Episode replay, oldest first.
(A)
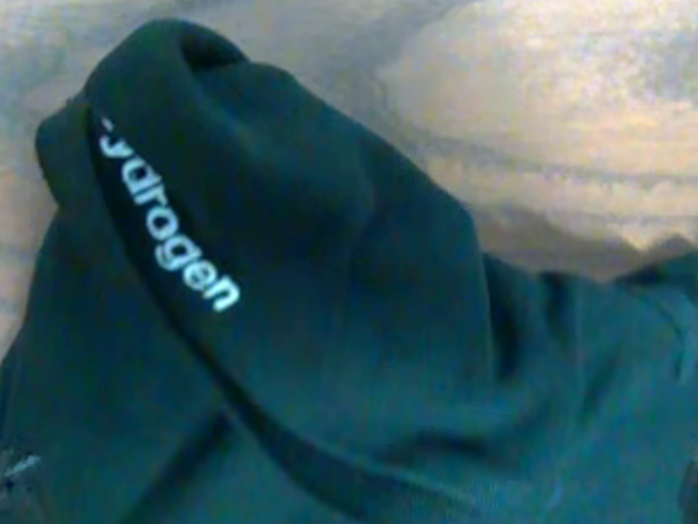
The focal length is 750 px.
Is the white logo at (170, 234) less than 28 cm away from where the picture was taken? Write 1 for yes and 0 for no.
1

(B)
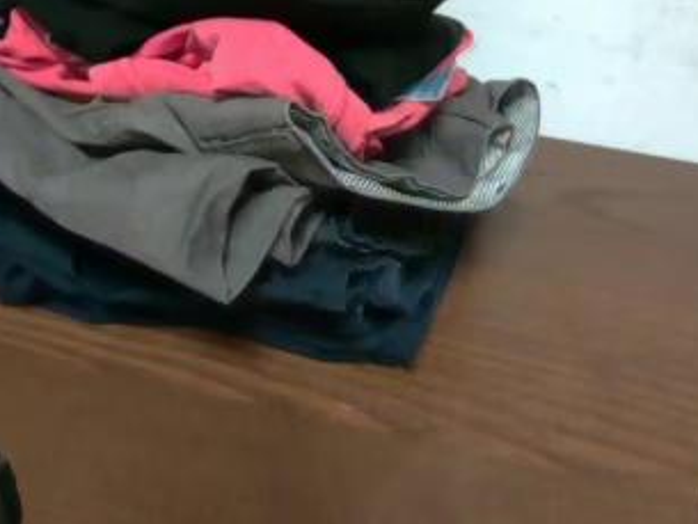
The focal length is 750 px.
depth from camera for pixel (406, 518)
roughly 29.5 cm

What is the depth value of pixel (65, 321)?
roughly 36.9 cm

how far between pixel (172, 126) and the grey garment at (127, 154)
roughly 2.1 cm

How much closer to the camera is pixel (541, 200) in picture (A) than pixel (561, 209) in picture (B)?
29.8 cm

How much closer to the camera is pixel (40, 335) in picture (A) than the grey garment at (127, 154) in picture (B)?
12.2 cm

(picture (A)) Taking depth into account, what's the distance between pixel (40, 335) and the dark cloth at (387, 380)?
roughly 7.8 cm

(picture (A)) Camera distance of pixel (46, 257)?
roughly 17.4 cm

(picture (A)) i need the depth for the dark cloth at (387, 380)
roughly 16.2 cm

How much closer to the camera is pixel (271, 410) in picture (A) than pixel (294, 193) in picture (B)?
12.6 cm

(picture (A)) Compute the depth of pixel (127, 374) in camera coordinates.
roughly 16.7 cm

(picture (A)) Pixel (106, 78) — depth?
roughly 15.9 cm

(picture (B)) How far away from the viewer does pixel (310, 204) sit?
roughly 30.6 cm

